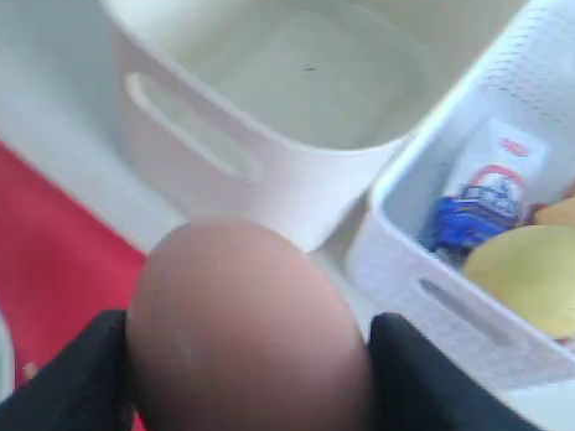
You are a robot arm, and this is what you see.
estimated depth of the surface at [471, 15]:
16.5 in.
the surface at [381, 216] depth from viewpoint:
12.0 in.
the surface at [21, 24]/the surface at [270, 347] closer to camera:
The surface at [270, 347].
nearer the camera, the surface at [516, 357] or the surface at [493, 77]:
The surface at [516, 357].
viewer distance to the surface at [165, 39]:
14.6 in.
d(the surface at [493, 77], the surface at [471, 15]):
2.2 in.
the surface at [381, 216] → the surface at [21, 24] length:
11.5 in.
